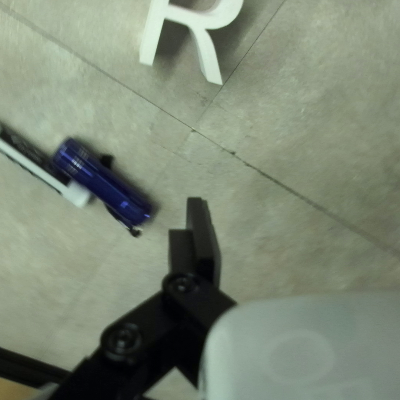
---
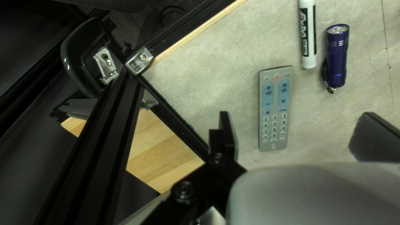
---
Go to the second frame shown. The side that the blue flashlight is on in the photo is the right.
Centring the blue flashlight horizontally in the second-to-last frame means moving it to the right.
